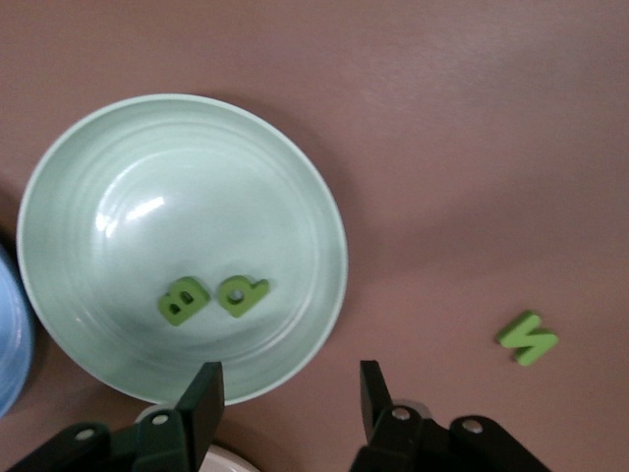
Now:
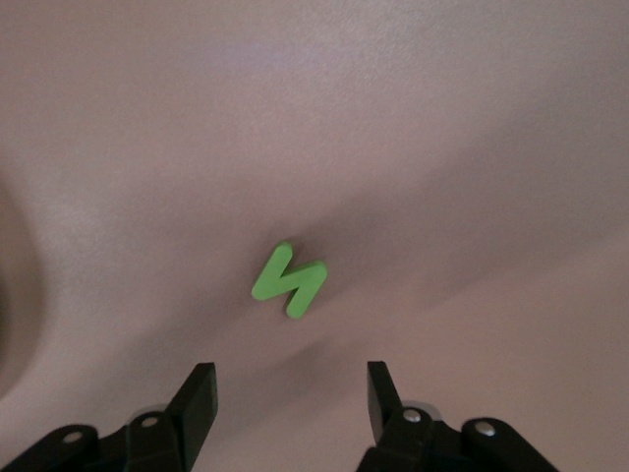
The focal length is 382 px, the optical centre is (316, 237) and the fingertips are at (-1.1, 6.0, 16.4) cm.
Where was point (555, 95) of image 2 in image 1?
out of view
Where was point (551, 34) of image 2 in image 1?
out of view
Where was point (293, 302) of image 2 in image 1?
[525, 354]
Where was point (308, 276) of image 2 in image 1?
[543, 340]
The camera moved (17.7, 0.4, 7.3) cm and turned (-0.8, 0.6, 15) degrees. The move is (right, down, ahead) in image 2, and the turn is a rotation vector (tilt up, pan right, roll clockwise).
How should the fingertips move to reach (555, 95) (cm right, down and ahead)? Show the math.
In image 1: out of view, so can't triangulate
Depth by eye ≈ 19.0 cm
Right of the camera ≈ 12.1 cm
Down from the camera ≈ -7.1 cm
Offset = (right, down, depth) - fingertips = (12.1, -7.1, 19.0) - (-1.1, 6.0, 16.4) = (13.2, -13.1, 2.6) cm
Between the fingers? no
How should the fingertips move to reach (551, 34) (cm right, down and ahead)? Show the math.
In image 1: out of view, so can't triangulate
Depth by eye ≈ 18.3 cm
Right of the camera ≈ 11.4 cm
Down from the camera ≈ -9.8 cm
Offset = (right, down, depth) - fingertips = (11.4, -9.8, 18.3) - (-1.1, 6.0, 16.4) = (12.5, -15.8, 1.9) cm
Between the fingers? no
